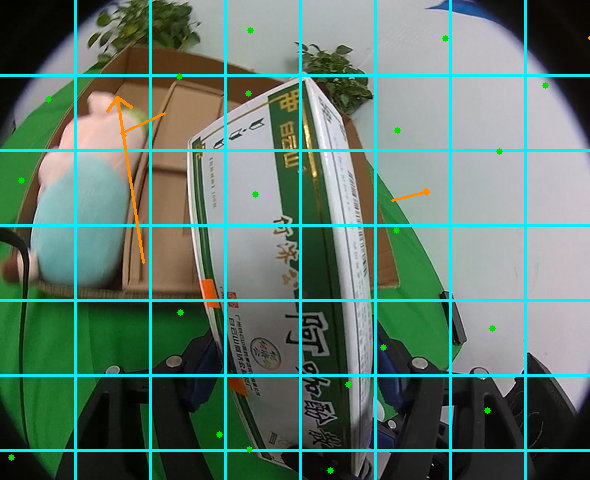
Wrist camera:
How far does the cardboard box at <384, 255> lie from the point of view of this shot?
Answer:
Roughly 0.335 metres from the viewpoint.
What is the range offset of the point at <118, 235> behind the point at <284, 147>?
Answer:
The gap is 0.068 metres.
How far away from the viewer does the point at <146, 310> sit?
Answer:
Close to 0.183 metres.
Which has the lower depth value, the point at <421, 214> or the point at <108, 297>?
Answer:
I'd say the point at <108, 297>.
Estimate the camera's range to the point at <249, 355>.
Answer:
The point at <249, 355> sits about 0.083 metres away.
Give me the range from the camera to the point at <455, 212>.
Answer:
I'd say 0.590 metres.
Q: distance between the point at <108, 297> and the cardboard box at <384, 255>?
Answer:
Estimated: 0.347 metres.
